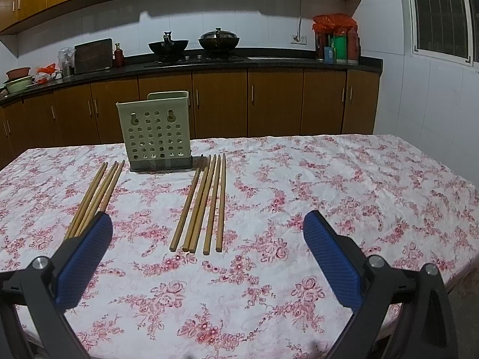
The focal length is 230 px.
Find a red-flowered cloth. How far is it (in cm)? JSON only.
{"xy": [252, 309], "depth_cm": 18.8}
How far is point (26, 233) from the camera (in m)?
0.27
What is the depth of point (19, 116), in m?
1.50
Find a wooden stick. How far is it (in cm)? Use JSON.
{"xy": [194, 184], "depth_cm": 39.9}
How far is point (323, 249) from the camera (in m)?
0.09
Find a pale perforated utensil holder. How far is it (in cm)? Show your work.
Location: (154, 124)
Opposite edges: (122, 133), (189, 129)
Size in the image = sqrt((189 - 122)^2 + (133 - 129)^2) = 67 px
Real size ≈ 13.0 cm
Depth = focal length * real size / size in the image = 230 * 13.0 / 67 = 44.6 cm
